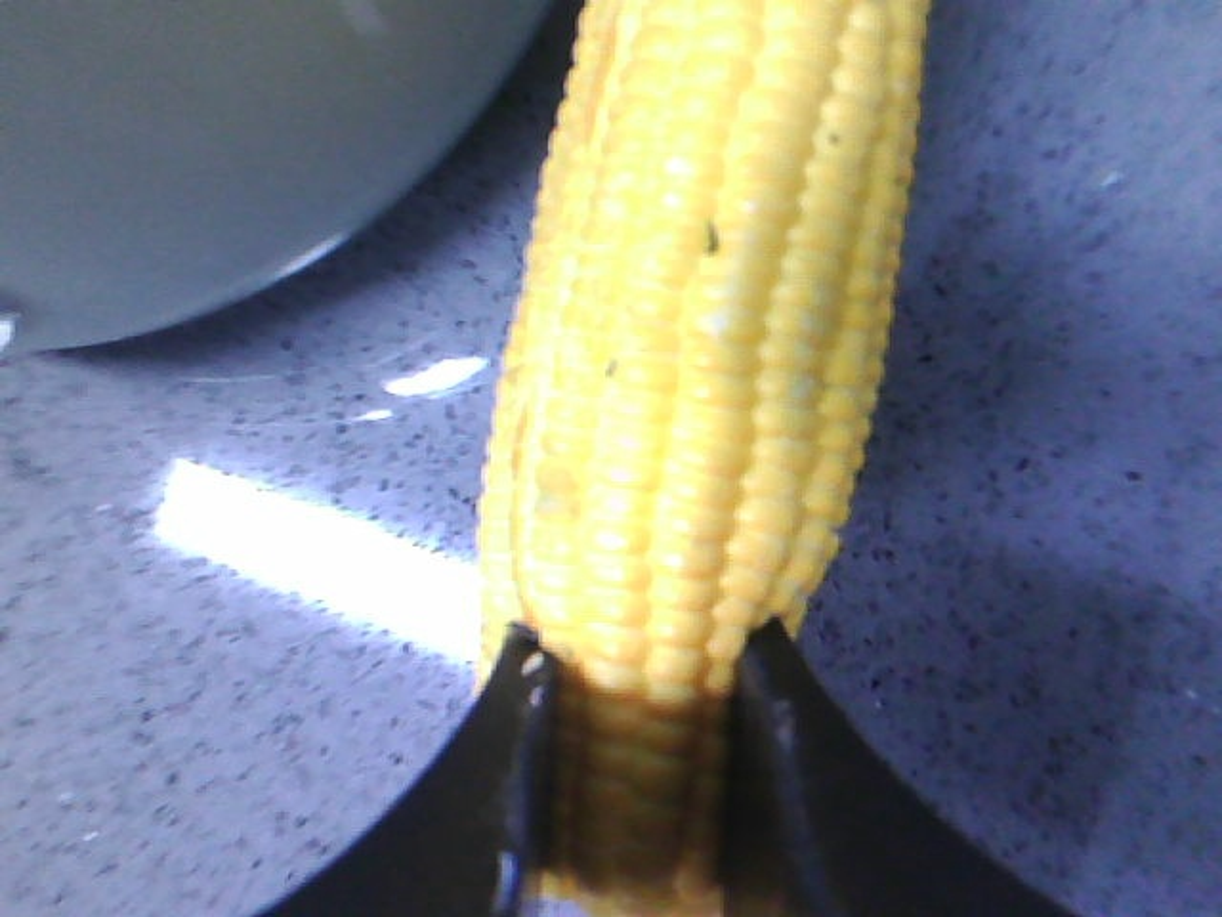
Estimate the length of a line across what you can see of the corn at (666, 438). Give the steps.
Real span ~ 4.3 cm
Edges: (497, 407), (854, 474)
Span in the image = sqrt((854 - 497)**2 + (474 - 407)**2) = 363 px
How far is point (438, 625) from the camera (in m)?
0.198
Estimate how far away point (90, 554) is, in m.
0.211
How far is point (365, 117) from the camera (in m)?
0.160
